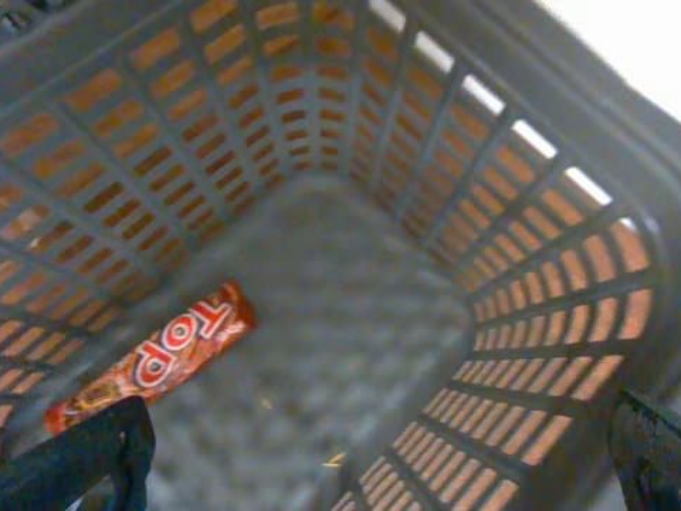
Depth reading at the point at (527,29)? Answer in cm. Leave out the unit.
19.4
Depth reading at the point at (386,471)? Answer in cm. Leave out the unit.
32.7
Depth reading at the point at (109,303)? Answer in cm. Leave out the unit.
37.4
